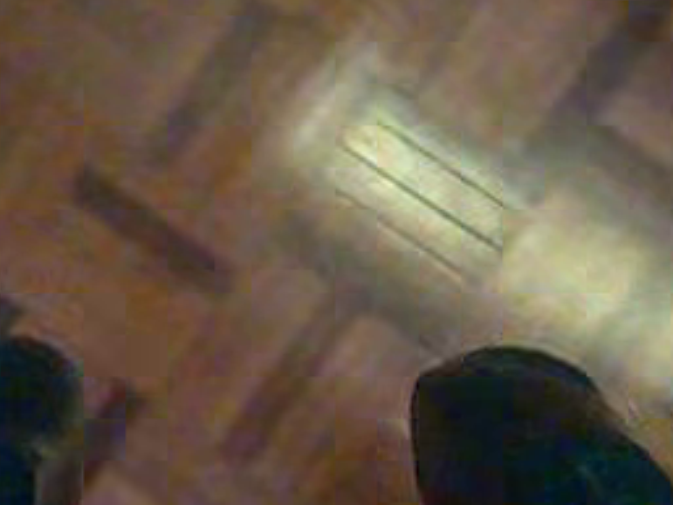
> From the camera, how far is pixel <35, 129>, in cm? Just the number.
66.2
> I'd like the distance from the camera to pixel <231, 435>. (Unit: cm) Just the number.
64.0
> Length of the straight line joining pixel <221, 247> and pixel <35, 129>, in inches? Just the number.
5.6
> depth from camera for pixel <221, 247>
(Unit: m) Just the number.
0.654
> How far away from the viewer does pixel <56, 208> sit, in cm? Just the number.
65.6
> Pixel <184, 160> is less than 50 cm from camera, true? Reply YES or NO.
NO.
